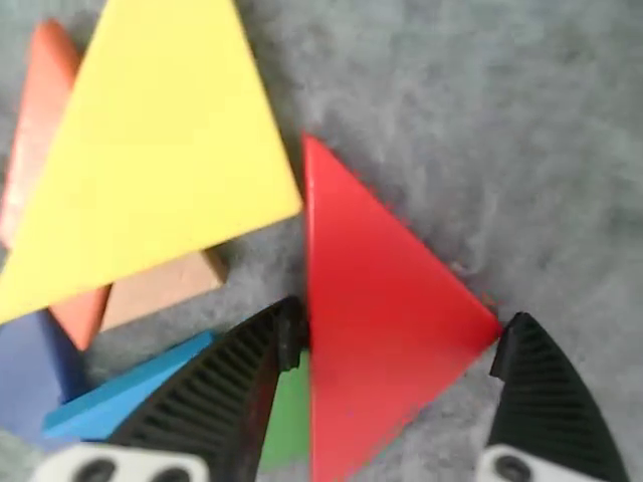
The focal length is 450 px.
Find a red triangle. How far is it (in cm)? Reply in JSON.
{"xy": [372, 301], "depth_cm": 10.7}
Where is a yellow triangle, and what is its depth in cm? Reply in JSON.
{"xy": [162, 170], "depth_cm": 9.0}
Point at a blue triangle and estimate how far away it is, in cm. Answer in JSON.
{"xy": [132, 392], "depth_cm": 11.6}
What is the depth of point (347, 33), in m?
0.094
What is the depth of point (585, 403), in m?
0.087
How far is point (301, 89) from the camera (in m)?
0.098
